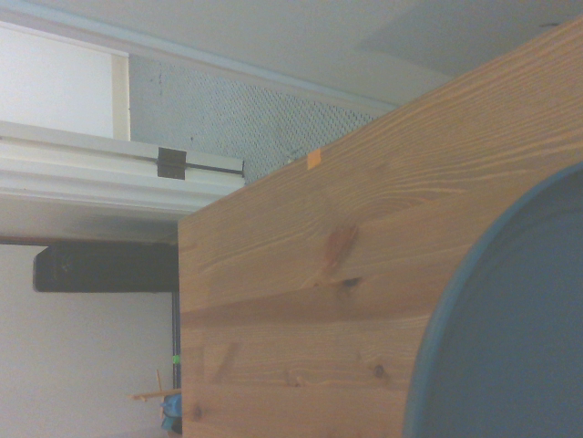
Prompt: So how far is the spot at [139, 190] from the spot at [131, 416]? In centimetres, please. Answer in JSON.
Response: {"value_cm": 108}

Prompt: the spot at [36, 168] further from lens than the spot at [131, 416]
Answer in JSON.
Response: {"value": false}

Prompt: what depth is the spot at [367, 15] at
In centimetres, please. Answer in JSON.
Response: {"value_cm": 86}

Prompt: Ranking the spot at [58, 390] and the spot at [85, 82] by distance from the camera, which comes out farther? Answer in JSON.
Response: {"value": "spot at [85, 82]"}

